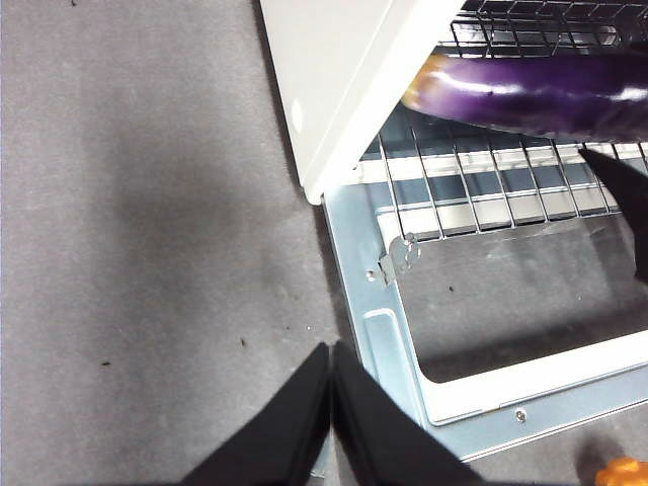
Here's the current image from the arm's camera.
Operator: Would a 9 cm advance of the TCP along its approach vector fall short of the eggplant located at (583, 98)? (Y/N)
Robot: Y
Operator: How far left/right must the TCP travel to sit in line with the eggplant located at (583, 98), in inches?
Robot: 5.6 in to the right
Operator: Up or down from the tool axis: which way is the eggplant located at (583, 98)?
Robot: up
